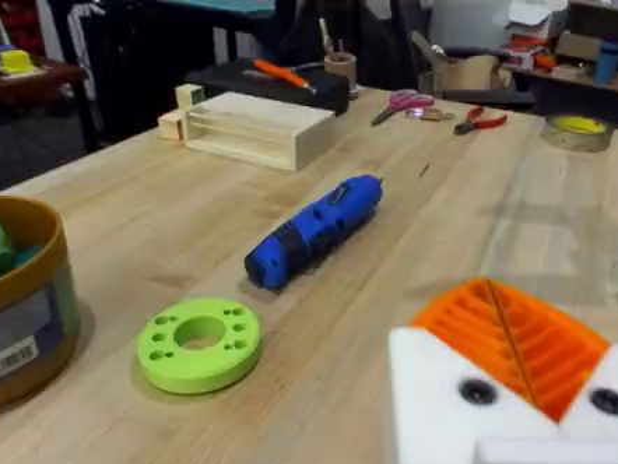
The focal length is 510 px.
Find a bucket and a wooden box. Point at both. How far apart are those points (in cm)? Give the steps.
Bucket: at (0, 329), depth ≈ 30.4 cm
Wooden box: at (271, 133), depth ≈ 67.0 cm
Offset in the image plane ≈ 22.7 cm
Depth offset = 67.0 − 30.4 = 36.6 cm
Straight-line distance = √(offset in the image plane² + depth offset²) = √(22.7² + 36.6²) = 43.1 cm
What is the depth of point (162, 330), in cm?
37.8
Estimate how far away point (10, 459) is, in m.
0.307
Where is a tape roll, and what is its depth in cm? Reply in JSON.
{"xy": [575, 133], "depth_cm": 78.2}
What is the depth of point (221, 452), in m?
0.318
